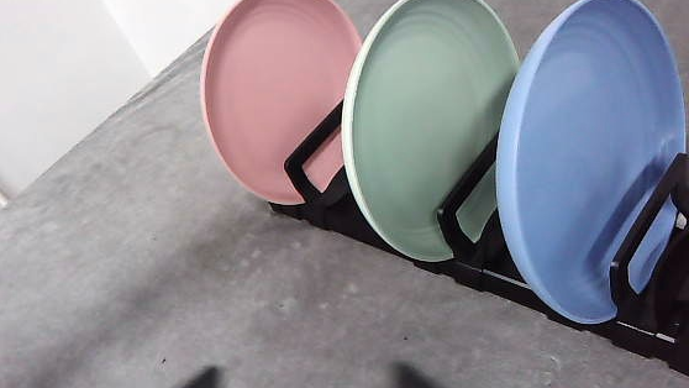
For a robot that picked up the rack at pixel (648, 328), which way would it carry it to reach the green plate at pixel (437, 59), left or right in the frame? left
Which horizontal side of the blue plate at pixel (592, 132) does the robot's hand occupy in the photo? left
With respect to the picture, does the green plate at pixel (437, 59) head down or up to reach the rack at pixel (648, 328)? down
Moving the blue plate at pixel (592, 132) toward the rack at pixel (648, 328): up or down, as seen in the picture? down
